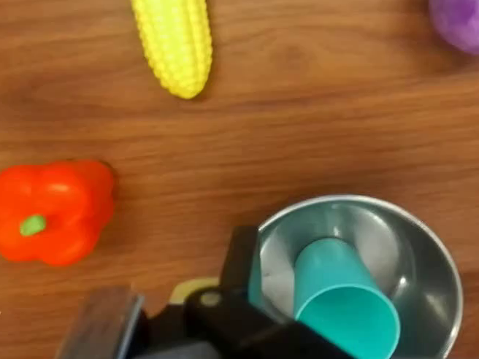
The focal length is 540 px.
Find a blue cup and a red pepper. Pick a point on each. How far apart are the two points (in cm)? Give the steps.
Blue cup: at (342, 306), depth ≈ 26.9 cm
Red pepper: at (50, 201), depth ≈ 22.8 cm
Gap in the image plane ≈ 13.7 cm
Depth gap = 26.9 - 22.8 = 4.1 cm
Total distance = √(gap in the image plane² + depth gap²) = √(13.7² + 4.1²) = 14.3 cm
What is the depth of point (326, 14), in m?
0.27
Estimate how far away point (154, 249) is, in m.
0.30
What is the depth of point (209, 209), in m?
0.30
